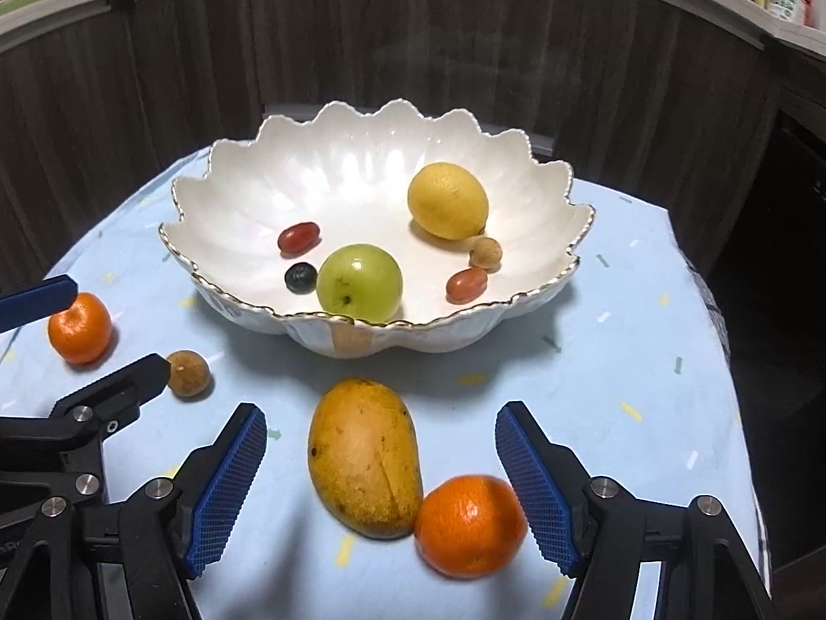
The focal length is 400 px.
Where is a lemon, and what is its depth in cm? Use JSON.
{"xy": [447, 199], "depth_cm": 25.9}
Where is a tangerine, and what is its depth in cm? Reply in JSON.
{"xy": [469, 530], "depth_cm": 12.2}
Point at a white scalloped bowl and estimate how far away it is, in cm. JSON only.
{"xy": [340, 170], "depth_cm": 34.8}
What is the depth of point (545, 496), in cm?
7.8
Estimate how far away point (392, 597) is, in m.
0.132
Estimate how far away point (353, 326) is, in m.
0.156
